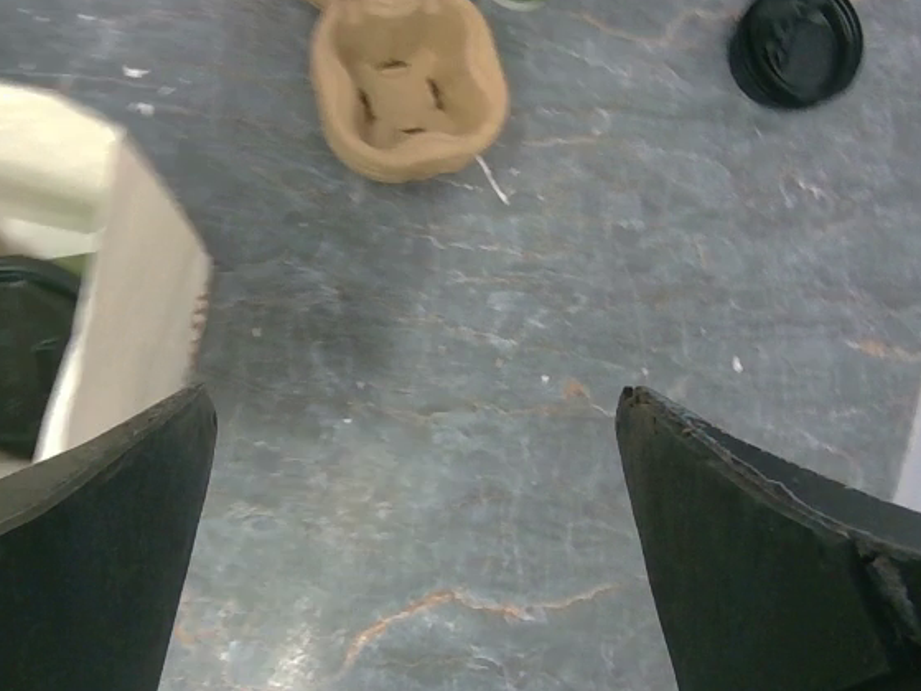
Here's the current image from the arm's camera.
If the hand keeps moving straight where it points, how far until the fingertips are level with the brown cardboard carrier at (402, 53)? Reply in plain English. About 325 mm, forward only.
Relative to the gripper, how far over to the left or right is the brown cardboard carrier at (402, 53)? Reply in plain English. 10 mm to the left, more or less.
